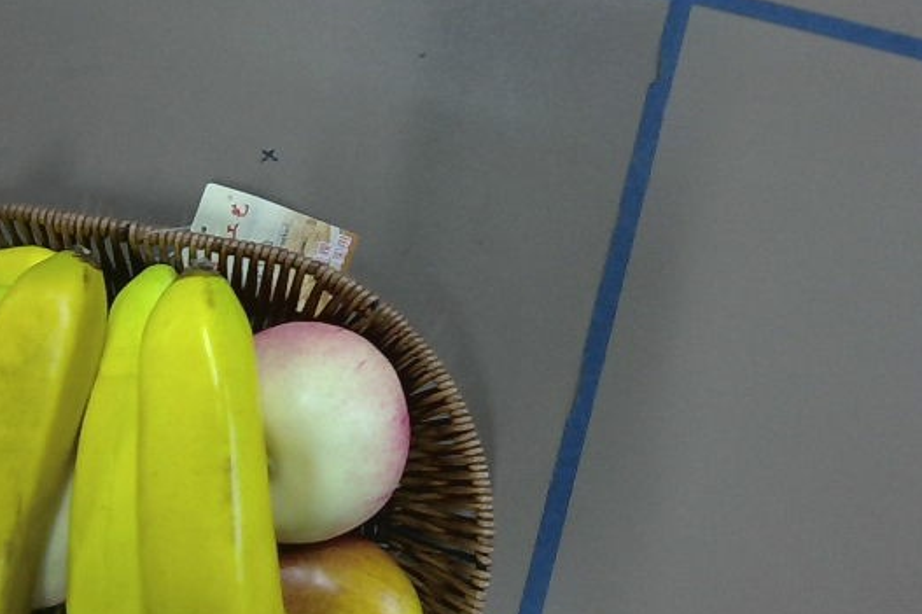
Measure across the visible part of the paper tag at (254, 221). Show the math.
Actual size: about 7.3 cm
Edge pixels: (199, 205), (355, 251)
Size in pixels = sqrt((355 - 199)^2 + (251 - 205)^2) = 163 px
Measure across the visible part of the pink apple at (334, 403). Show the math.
Actual size: about 7.6 cm
Edge pixels: (326, 324), (348, 531)
Size in pixels = sqrt((348 - 326)^2 + (531 - 324)^2) = 208 px
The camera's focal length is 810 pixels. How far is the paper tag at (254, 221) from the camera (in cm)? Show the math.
Distance = focal length * actual size / size in pixels = 810 * 7.3 / 163 = 36.3 cm
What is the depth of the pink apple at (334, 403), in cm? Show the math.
Distance = focal length * actual size / size in pixels = 810 * 7.6 / 208 = 29.6 cm
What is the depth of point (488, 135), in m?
0.373
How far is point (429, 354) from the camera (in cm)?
32.0
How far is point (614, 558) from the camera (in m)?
0.357
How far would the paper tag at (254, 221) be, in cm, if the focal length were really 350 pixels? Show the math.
Distance = focal length * actual size / size in pixels = 350 * 7.3 / 163 = 15.7 cm
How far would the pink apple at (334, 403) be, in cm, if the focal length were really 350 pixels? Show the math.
Distance = focal length * actual size / size in pixels = 350 * 7.6 / 208 = 12.8 cm
